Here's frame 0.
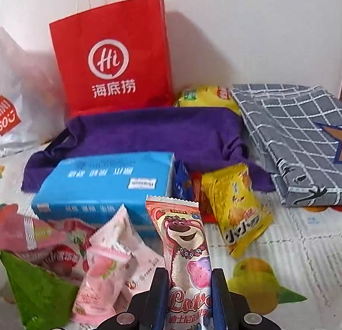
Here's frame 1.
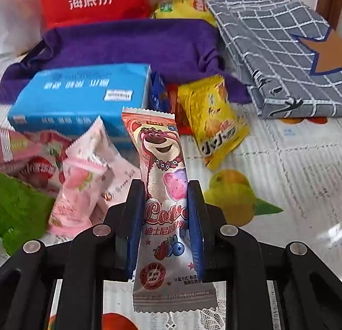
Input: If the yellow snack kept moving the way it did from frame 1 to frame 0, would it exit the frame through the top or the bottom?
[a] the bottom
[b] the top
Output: a
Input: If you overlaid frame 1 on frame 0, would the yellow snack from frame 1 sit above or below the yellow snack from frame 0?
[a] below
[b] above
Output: b
